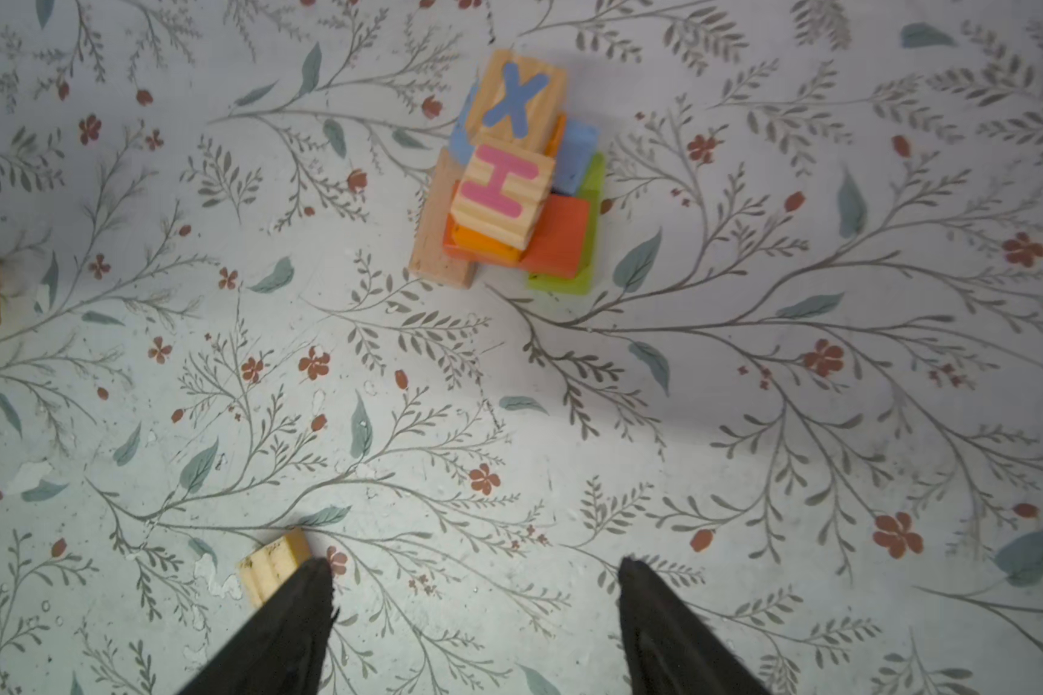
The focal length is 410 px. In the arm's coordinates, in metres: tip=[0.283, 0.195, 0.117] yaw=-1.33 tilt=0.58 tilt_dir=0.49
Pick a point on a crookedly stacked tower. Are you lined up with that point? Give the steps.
Crookedly stacked tower: pixel (506, 182)
Where the gripper would land: (507, 485)
Error right in the image ≈ 0.007 m
Error up in the image ≈ 0.112 m
Image right, in the arm's axes = (cos(yaw), sin(yaw)) = (cos(-1.33), sin(-1.33)) = (0.238, -0.971)
Image up, in the arm's axes = (-sin(yaw), cos(yaw)) = (0.971, 0.238)
Move = error right * image right + error up * image up = 0.007 * (0.238, -0.971) + 0.112 * (0.971, 0.238) = (0.110, 0.020) m
New position = tip + move = (0.283, 0.195) + (0.110, 0.020) = (0.393, 0.215) m
Distance to move = sqrt(0.110^2 + 0.020^2) = 0.112 m
Lined up (within 0.02 m)? 0.112 >= 0.02, so no
